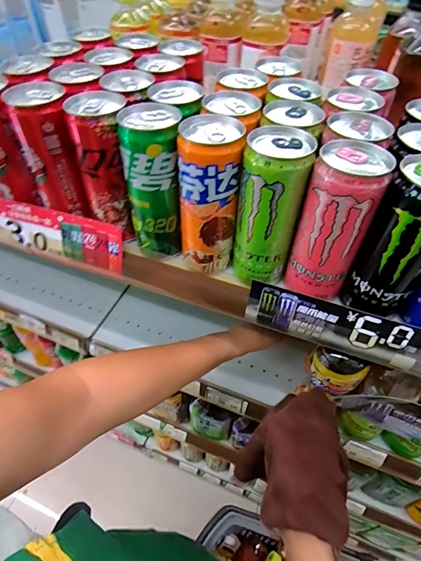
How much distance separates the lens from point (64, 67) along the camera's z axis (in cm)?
37.1

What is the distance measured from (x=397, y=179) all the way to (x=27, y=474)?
36.4 cm

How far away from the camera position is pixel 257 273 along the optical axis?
13.42 inches

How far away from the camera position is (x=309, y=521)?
0.301 metres

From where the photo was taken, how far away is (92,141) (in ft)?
1.016

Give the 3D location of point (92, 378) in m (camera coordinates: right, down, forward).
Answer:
(-0.121, 0.101, 0.352)

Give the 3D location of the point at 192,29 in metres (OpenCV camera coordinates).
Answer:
(-0.027, -0.381, 0.516)

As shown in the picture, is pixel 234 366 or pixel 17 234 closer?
pixel 17 234

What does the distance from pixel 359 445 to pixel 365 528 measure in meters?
0.648

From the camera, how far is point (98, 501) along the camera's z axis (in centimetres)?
93.4

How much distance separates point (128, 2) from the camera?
1.757ft

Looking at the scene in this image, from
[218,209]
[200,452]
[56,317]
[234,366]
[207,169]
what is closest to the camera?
[207,169]

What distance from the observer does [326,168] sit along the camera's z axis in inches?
9.95

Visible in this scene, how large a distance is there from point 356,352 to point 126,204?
0.282m

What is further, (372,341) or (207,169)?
(372,341)

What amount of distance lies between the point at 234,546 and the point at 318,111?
1036 mm

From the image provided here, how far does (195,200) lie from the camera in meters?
0.301

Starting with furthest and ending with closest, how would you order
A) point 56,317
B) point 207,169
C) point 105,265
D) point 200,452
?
point 200,452, point 56,317, point 105,265, point 207,169

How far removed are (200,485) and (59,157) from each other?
69.02 inches

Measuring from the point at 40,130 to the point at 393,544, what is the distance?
127.2 centimetres

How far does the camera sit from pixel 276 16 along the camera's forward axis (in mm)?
479

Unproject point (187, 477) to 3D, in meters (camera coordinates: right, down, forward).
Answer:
(-0.115, 0.969, 1.677)
